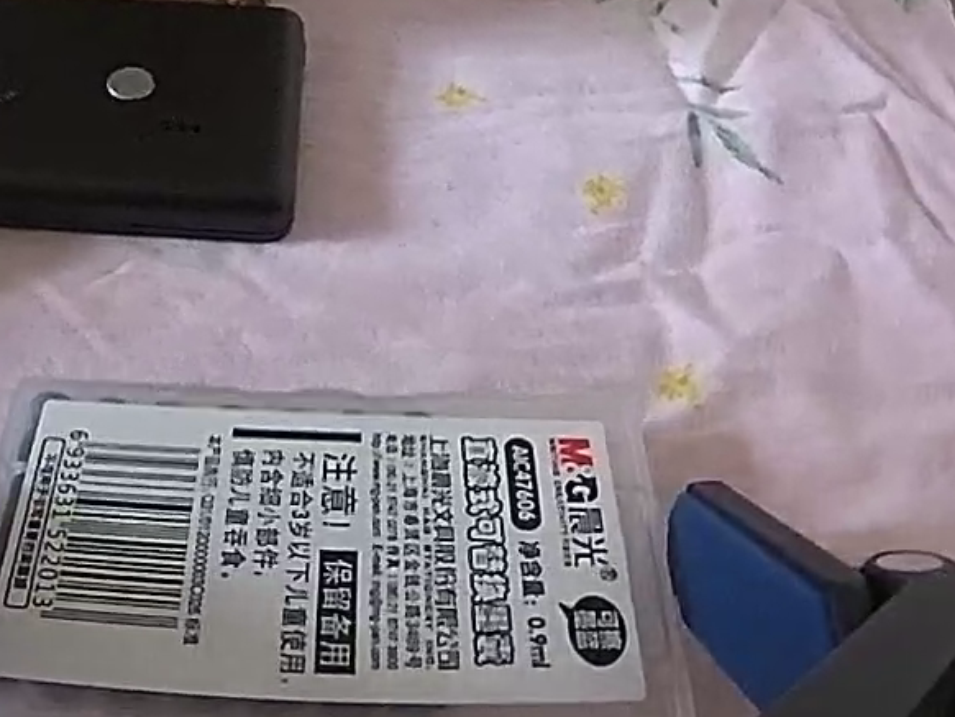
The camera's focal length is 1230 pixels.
1. The pink floral cloth near [647, 105] doesn't move. Which way, right or left, does the printed label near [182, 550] need to travel in the image to reach it?
a) right
b) left
a
2. What depth direction, closer to the camera or farther from it, takes the printed label to the pink floral cloth near [647, 105]?
a) farther
b) closer
a
3. If the pink floral cloth near [647, 105] is your reference, is the printed label up or down in this image?
a) up
b) down
b
